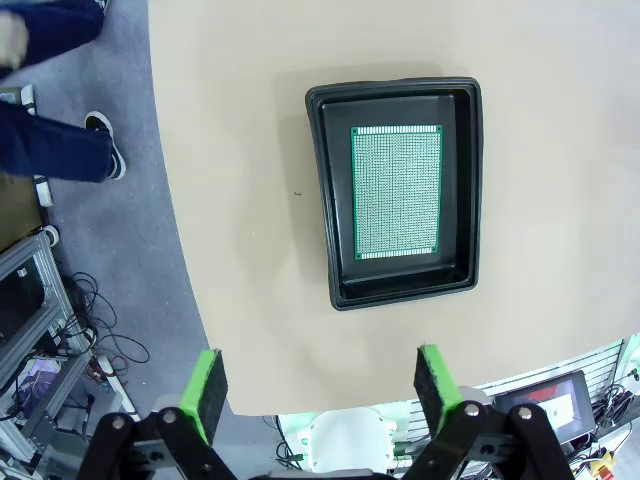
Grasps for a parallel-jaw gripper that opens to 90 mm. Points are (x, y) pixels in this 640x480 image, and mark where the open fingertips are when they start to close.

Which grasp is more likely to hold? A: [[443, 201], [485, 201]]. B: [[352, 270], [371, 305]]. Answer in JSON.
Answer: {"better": "A", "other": "off_balance"}

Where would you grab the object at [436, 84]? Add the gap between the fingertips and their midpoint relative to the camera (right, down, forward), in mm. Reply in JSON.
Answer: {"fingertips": [[303, 213], [349, 184]], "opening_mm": 46, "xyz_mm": [5, -38, 300]}

